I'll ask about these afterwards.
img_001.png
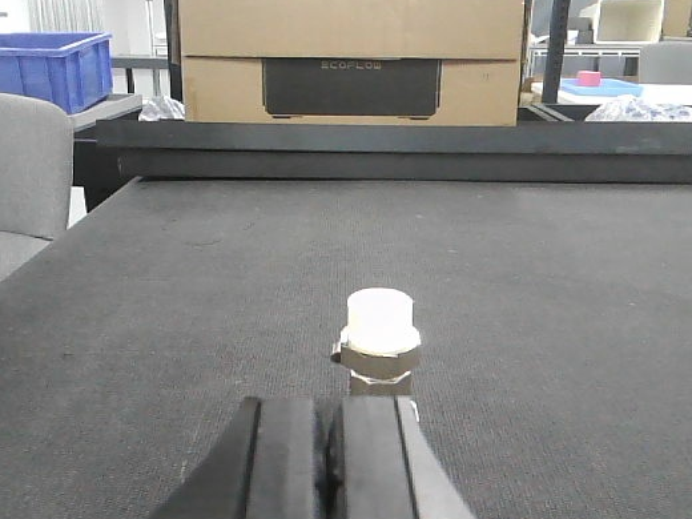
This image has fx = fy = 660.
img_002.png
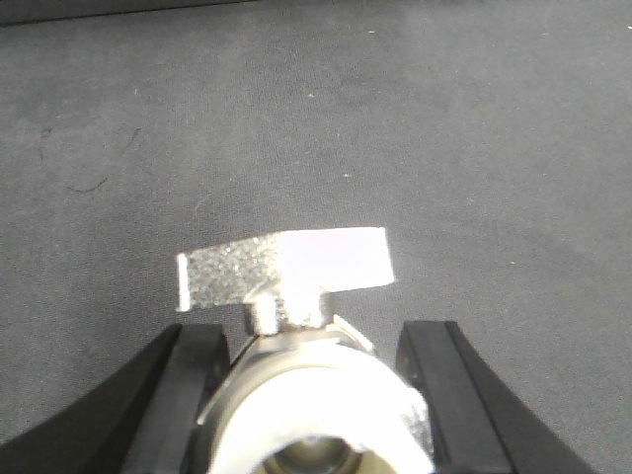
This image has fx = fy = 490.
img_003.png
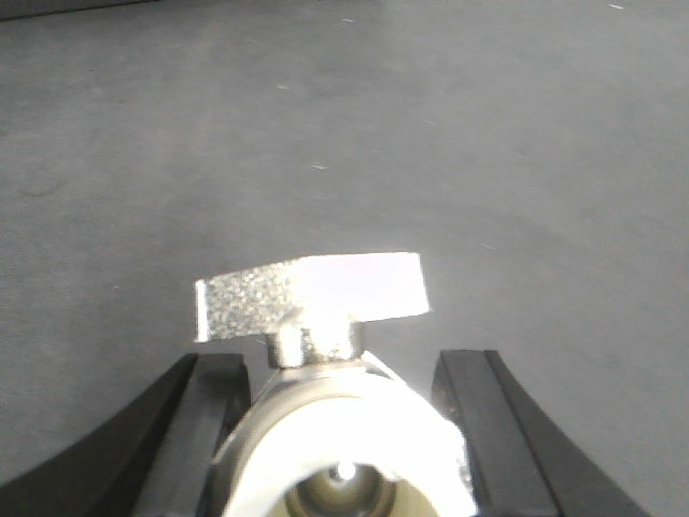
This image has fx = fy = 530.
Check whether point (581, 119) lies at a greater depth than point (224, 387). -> yes
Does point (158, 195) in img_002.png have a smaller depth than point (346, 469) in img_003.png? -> no
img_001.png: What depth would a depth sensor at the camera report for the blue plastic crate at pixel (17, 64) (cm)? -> around 129 cm
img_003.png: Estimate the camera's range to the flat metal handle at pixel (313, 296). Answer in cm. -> around 11 cm
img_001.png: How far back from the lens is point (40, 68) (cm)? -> around 129 cm
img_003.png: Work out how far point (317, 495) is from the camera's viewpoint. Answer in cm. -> around 10 cm
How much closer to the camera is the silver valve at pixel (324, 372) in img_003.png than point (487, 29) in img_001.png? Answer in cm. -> 75 cm
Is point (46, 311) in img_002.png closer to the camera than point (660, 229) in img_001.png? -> yes
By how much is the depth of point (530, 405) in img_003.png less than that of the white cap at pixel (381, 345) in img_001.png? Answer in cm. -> 22 cm
